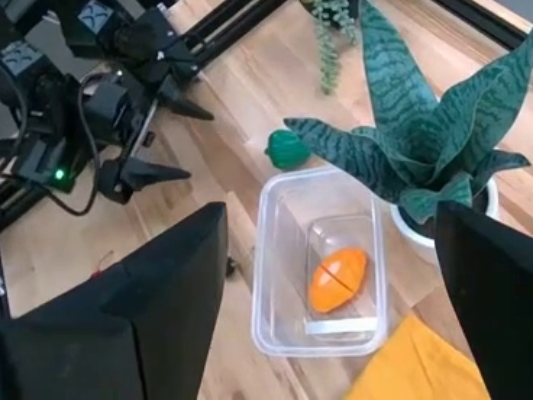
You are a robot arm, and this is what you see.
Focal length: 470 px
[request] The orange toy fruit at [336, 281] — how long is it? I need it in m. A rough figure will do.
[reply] 0.08 m, roughly.
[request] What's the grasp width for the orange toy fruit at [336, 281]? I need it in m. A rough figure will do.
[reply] Around 0.05 m across.
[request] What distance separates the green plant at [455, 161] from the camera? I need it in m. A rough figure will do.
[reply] Looks like 0.36 m.
